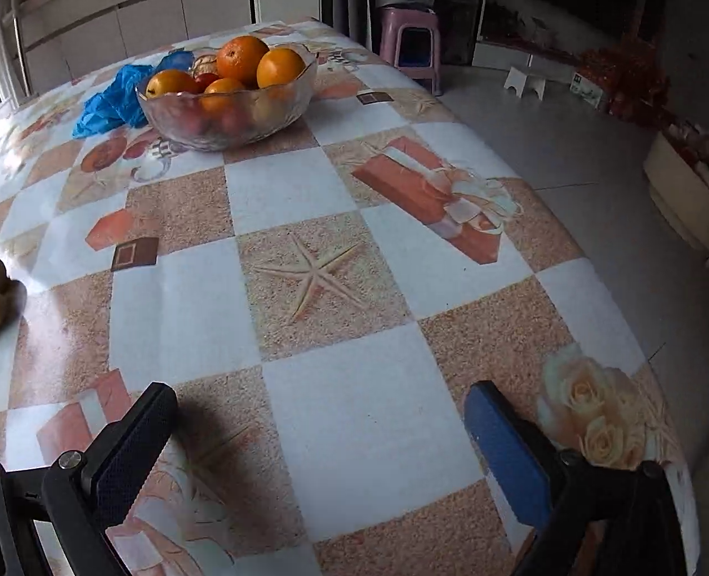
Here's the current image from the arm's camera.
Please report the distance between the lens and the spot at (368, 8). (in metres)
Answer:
approx. 1.113 metres
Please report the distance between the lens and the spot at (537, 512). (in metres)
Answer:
approx. 0.059 metres
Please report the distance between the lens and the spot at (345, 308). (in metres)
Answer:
approx. 0.135 metres
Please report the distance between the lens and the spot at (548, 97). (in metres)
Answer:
approx. 1.901 metres
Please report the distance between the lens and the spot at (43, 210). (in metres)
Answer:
approx. 0.160 metres
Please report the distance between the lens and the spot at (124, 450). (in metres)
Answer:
approx. 0.066 metres
